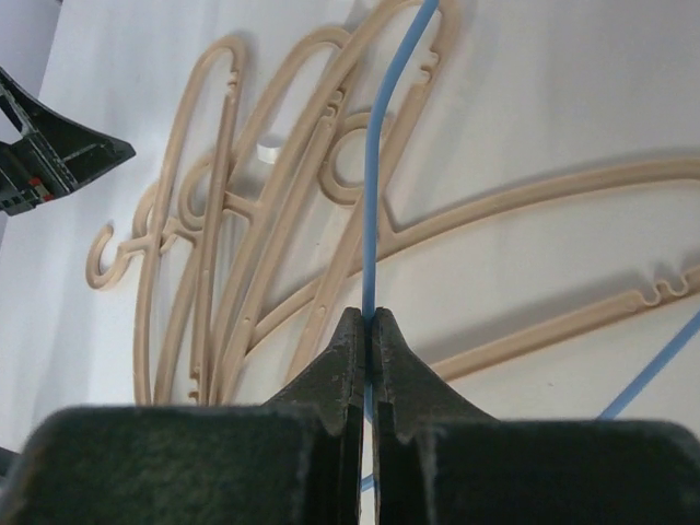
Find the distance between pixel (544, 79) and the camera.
31.6 cm
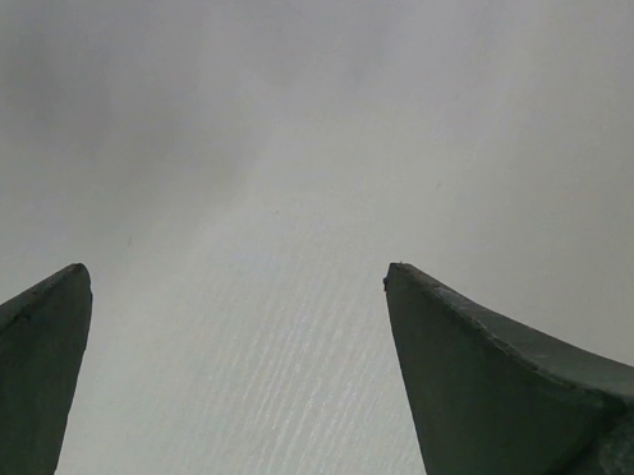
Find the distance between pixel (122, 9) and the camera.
17.3 cm
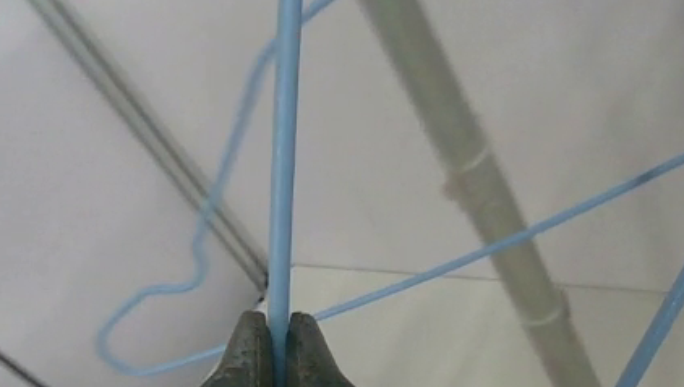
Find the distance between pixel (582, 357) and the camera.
37.4 cm
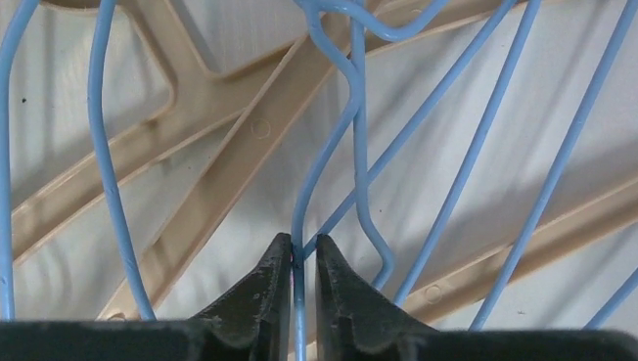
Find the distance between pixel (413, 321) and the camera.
7.6 cm
